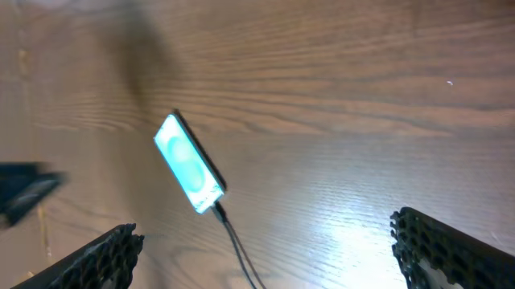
How far into the scene is the phone, counting from the camera?
1: 136 mm
2: 371 mm
3: 613 mm
4: 225 mm
2
How big is the phone along its longest side?
1: 1437 mm
2: 146 mm
3: 312 mm
4: 670 mm
2
